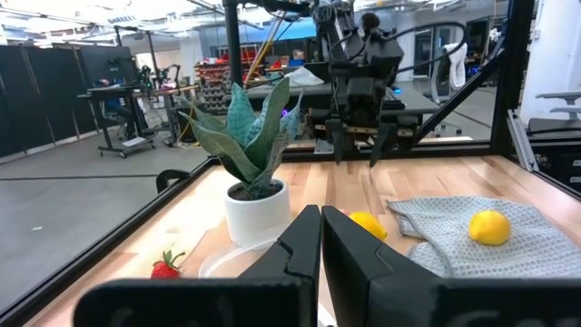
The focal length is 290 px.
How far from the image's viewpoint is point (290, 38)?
4.018 metres

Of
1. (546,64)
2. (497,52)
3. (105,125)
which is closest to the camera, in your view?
(497,52)

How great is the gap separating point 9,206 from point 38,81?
197.9 cm

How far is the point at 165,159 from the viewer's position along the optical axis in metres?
3.406

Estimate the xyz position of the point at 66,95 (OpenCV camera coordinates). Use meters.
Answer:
(-3.093, -0.972, 3.975)

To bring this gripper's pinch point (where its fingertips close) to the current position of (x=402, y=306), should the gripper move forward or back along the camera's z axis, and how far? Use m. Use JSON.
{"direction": "back", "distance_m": 0.066}

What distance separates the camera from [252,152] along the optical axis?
15.34 inches

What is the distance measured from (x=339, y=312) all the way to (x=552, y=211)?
0.516 meters

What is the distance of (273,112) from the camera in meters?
0.371

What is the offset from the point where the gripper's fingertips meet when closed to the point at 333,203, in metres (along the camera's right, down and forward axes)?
(0.062, 0.045, 0.411)

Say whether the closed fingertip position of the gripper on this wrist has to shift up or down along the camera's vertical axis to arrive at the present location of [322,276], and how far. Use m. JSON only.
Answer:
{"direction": "down", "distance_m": 0.090}

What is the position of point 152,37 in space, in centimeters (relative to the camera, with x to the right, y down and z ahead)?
(-221.9, -204.8, 462.1)

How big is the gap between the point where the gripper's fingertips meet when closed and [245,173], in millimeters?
293

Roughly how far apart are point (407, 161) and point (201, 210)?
0.461m

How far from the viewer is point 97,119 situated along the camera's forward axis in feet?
12.473

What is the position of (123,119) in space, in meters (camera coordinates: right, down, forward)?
(-2.210, -0.621, 3.817)

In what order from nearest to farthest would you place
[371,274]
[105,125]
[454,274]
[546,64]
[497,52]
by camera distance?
[371,274] → [454,274] → [497,52] → [546,64] → [105,125]

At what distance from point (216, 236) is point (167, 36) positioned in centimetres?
507.6

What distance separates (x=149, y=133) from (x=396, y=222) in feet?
13.415

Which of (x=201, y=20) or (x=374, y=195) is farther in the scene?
(x=201, y=20)

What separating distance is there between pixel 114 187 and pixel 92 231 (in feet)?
2.589

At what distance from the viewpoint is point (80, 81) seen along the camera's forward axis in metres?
4.090

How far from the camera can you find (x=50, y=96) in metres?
3.826

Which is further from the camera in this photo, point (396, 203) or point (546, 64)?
point (546, 64)

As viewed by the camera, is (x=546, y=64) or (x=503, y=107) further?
(x=546, y=64)

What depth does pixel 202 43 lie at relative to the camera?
4679mm

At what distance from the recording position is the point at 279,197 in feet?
1.337
